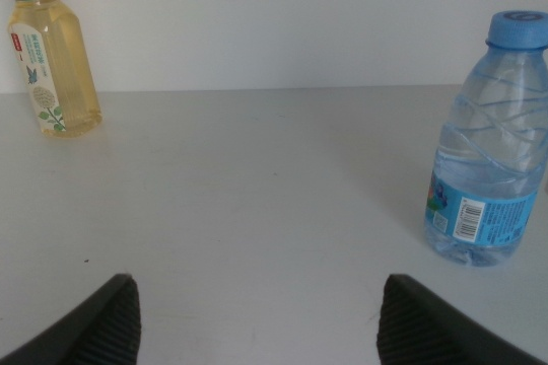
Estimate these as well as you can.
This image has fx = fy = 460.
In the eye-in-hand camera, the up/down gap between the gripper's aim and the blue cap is 62 mm up.
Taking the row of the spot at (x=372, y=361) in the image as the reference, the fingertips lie above it.
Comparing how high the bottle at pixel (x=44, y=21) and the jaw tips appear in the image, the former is higher.
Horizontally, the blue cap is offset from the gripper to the right.
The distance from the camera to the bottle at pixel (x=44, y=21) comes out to 463 mm.
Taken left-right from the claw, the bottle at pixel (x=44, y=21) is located 201 mm left.
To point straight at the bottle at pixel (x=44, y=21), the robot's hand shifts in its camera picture up.
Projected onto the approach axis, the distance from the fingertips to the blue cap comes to 161 mm.
